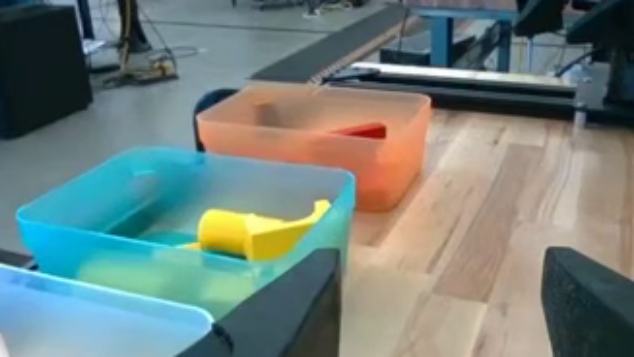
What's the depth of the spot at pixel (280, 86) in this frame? 0.643 m
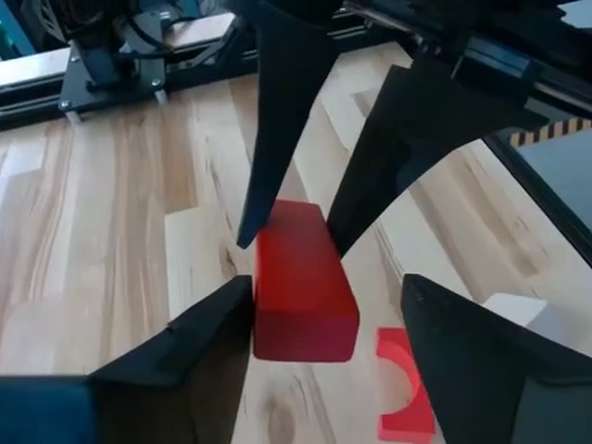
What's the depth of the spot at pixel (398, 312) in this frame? 0.287 m
